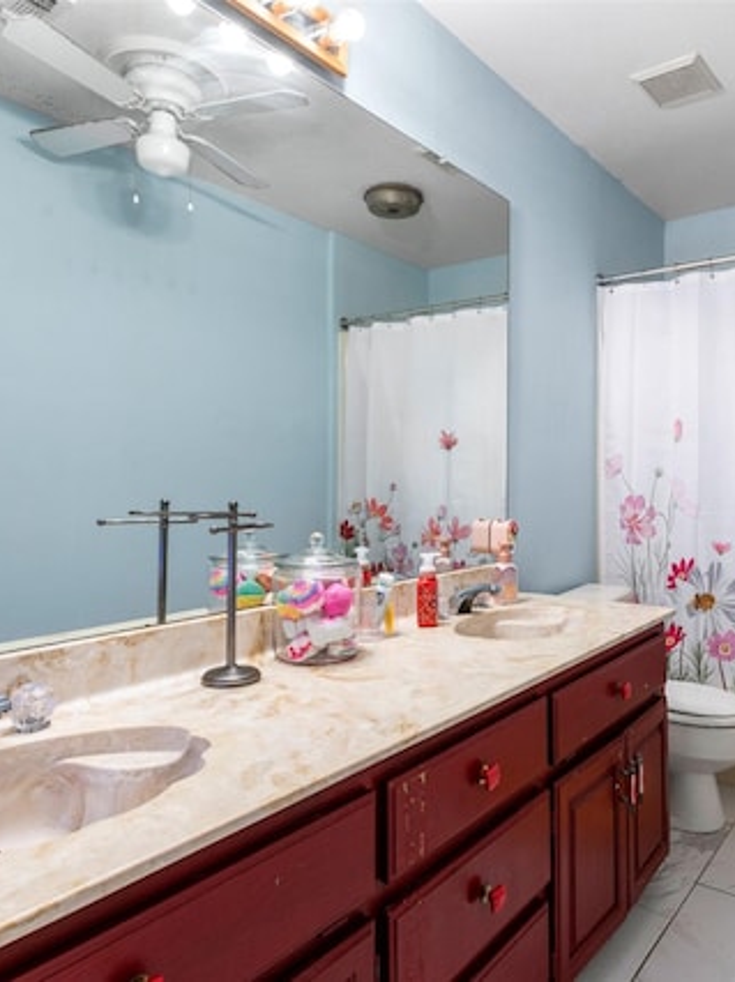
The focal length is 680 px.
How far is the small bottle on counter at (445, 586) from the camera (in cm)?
194.2
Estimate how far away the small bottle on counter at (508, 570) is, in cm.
203.0
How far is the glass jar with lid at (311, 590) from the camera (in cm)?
134.7
